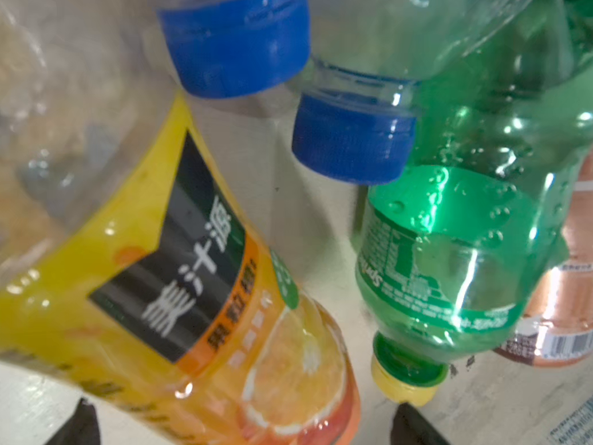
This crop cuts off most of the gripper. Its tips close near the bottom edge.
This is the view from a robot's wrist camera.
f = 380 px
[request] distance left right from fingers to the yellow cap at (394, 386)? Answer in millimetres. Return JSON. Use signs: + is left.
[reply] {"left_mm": -63}
